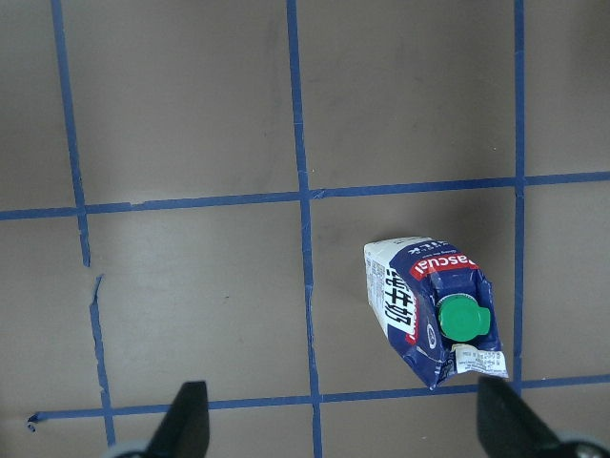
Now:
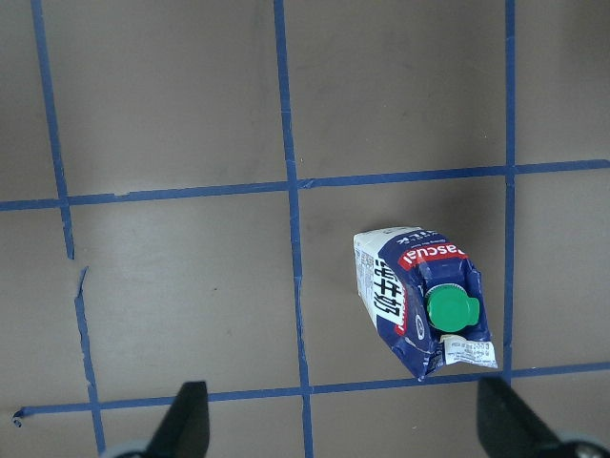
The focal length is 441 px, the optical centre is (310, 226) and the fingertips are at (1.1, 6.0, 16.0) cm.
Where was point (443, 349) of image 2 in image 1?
[454, 358]
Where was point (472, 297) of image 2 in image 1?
[483, 307]
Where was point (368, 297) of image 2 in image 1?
[379, 306]
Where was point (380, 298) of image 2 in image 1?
[391, 307]
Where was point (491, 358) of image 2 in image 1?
[502, 367]
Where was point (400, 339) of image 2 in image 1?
[412, 348]
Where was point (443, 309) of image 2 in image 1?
[454, 319]
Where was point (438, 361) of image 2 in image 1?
[450, 370]
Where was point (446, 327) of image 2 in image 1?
[457, 337]
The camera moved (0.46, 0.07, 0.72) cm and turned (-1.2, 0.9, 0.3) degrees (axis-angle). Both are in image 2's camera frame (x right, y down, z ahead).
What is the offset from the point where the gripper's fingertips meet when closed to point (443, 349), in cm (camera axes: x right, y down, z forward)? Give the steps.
In image 1: (454, 358)
Lens distortion: small
With the camera's turn undone = (454, 358) rotated by (1.2, -0.9, -0.3) degrees = (446, 347)
Parallax in x = 446 - 443 = 3 px, too small to triangulate
Depth: about 30.7 cm
Right of the camera = (x - centre x) * depth / focal length = (443 - 310) * 30.7 / 441 = 9.3 cm
Down from the camera = (y - centre y) * depth / focal length = (349 - 226) * 30.7 / 441 = 8.6 cm
From the fingertips = (right, down, depth) - fingertips = (9.3, 8.6, 30.7) - (1.1, 6.0, 16.0) = (8.2, 2.6, 14.7) cm
Would the fingertips close on that exact spot? no
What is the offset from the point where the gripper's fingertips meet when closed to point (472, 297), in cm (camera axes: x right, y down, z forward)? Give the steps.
In image 1: (483, 307)
Lens distortion: small
With the camera's turn undone = (483, 307) rotated by (1.2, -0.9, -0.3) degrees = (475, 296)
Parallax in x = 475 - 472 = 3 px, too small to triangulate
Depth: about 31.0 cm
Right of the camera = (x - centre x) * depth / focal length = (472 - 310) * 31.0 / 441 = 11.4 cm
Down from the camera = (y - centre y) * depth / focal length = (297 - 226) * 31.0 / 441 = 5.0 cm
From the fingertips = (right, down, depth) - fingertips = (11.4, 5.0, 31.0) - (1.1, 6.0, 16.0) = (10.3, -1.0, 15.0) cm
Would the fingertips close on that exact spot? no
